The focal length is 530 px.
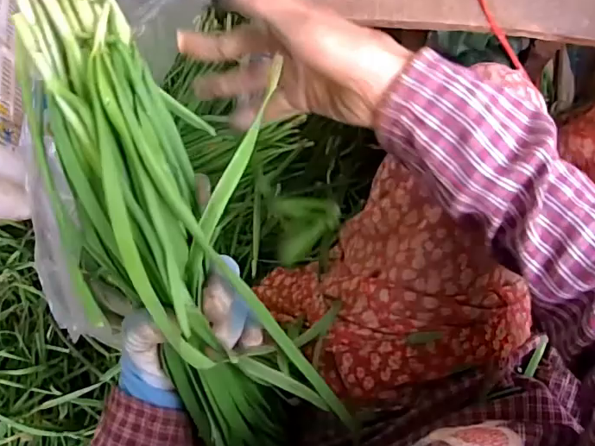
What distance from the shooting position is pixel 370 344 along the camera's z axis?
0.398m

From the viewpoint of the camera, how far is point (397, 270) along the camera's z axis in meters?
0.404

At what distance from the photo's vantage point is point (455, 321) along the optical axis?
1.257ft

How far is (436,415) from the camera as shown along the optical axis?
0.387m

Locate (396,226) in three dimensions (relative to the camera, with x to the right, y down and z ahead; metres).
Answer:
(0.081, 0.003, 0.431)

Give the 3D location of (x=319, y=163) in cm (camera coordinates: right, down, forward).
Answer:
(2.9, -7.7, 69.1)

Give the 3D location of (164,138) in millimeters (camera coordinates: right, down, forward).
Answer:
(-80, -51, 310)

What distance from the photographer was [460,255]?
0.385 metres

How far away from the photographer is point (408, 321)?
0.392 meters

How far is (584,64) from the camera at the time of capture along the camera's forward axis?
27.89 inches

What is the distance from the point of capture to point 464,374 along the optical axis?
0.390m

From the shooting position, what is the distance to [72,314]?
686 millimetres
